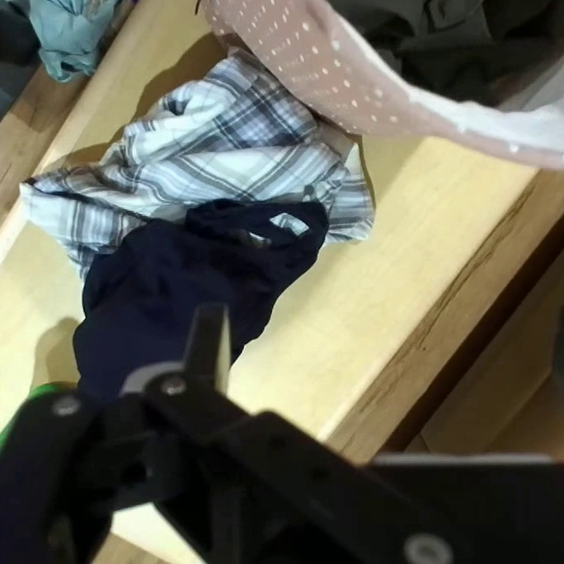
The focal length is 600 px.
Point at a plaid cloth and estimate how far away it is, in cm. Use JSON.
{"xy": [229, 142], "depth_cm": 60.2}
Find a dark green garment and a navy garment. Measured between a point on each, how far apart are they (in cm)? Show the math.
Dark green garment: pixel (460, 26), depth ~ 50.3 cm
Navy garment: pixel (189, 264), depth ~ 59.6 cm
Offset in the image plane ~ 31.1 cm
Depth offset = 59.6 - 50.3 = 9.3 cm
Total distance = sqrt(offset in the image plane**2 + depth offset**2) = sqrt(31.1**2 + 9.3**2) = 32.5 cm
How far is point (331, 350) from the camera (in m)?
0.785
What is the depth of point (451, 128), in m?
0.273
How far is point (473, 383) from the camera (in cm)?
114.9
